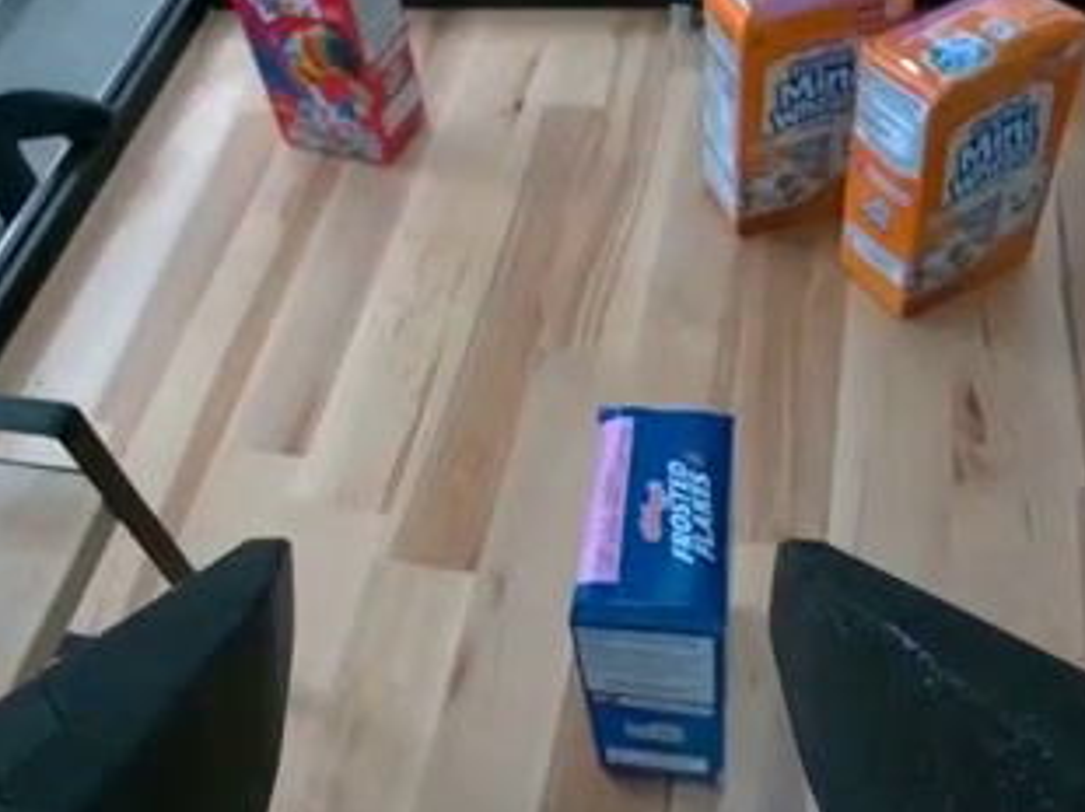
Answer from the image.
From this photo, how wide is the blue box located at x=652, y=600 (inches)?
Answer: 1.6
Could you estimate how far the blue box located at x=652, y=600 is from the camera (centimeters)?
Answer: 29.9
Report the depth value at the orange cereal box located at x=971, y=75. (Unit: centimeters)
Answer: 40.6
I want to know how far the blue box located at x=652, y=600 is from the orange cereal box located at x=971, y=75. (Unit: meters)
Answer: 0.241
